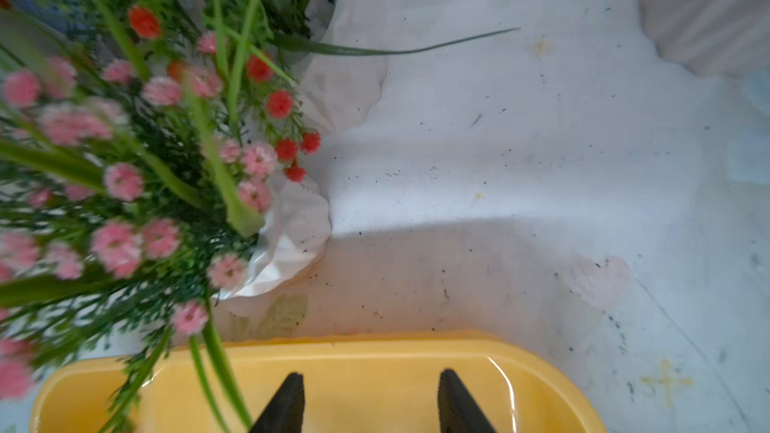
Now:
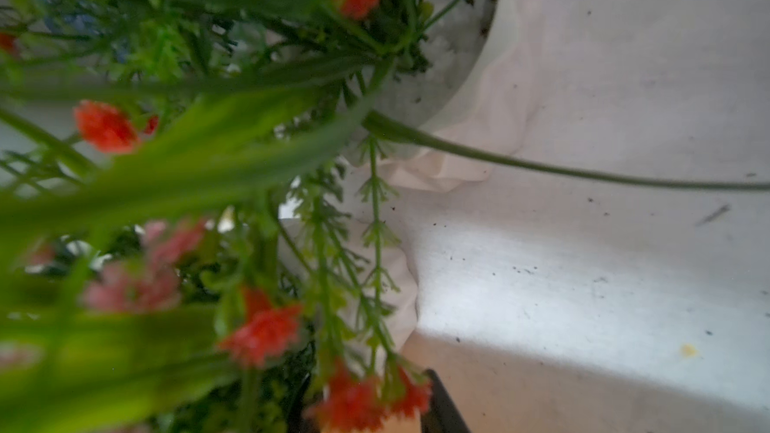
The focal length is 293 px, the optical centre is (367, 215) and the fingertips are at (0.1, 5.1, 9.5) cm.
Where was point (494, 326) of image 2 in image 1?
[381, 216]
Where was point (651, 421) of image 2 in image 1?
[469, 243]
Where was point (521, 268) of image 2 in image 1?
[391, 173]
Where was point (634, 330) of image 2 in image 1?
[453, 193]
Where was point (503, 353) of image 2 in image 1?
[389, 232]
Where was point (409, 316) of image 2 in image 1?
[325, 224]
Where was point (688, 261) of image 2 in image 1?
[470, 147]
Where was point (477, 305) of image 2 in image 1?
[369, 205]
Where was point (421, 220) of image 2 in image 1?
[326, 158]
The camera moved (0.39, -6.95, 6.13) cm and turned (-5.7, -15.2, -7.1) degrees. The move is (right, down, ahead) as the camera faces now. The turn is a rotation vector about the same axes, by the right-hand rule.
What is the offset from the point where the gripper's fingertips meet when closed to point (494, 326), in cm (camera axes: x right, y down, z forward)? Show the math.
In image 1: (381, 216)
Lens distortion: small
With the camera's turn undone = (381, 216) rotated by (5.7, 15.2, 7.1) degrees = (464, 193)
Disparity in y = 193 - 326 = -133 px
Pixels from centre = 193 - 215 = -22 px
Depth = (focal length * move down - pixels from centre * move ahead) / disparity = (293 * (-6.95) - (-22) * 6.13) / (-133) = (-2036.35 - (-134.86)) / (-133) = -1901.49 / (-133) = 14.3 cm
Right of the camera ≈ 6.2 cm
Down from the camera ≈ 5.1 cm
From the fingertips = (right, down, depth) - fingertips = (6.2, 5.1, 14.3) - (0.1, 5.1, 9.5) = (6.1, 0.0, 4.8) cm
Between the fingers? no
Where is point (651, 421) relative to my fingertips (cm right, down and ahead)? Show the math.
In image 1: (469, 243)
Lens distortion: small
With the camera's turn undone = (469, 243) rotated by (5.7, 15.2, 7.1) degrees = (563, 235)
Disparity in y = 235 - 421 = -186 px
Pixels from centre = 235 - 215 = 20 px
Depth = (focal length * move down - pixels from centre * move ahead) / disparity = (293 * (-6.95) - 20 * 6.13) / (-186) = (-2036.35 - 122.6) / (-186) = -2158.95 / (-186) = 11.6 cm
Right of the camera ≈ 11.3 cm
Down from the camera ≈ 7.6 cm
From the fingertips = (right, down, depth) - fingertips = (11.3, 7.6, 11.6) - (0.1, 5.1, 9.5) = (11.2, 2.5, 2.1) cm
Between the fingers? no
